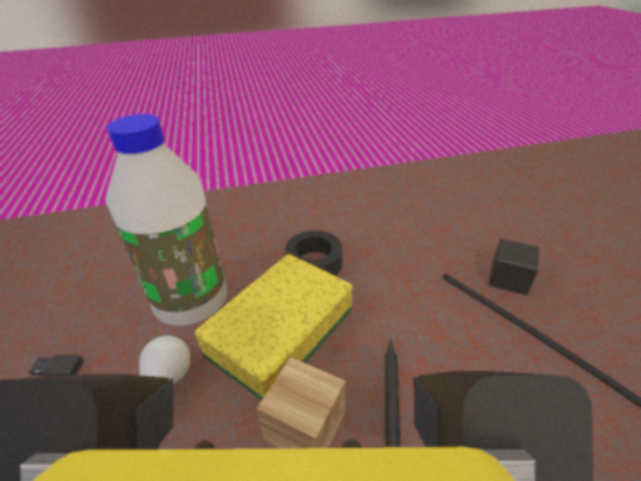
- Work out how far the bottle near (164, 223) is from the camera's viewpoint.
- about 252 mm
- distance camera the bulb near (165, 358)
- about 251 mm
- I'm trying to figure out if point (1, 223) or the sponge near (274, 323) is closer to the camera. Which?
- the sponge near (274, 323)
- How far is the bulb near (165, 358) away from the bottle near (164, 223)?
- about 85 mm
- Tell me the distance from the camera to point (453, 127).
- about 2086 mm
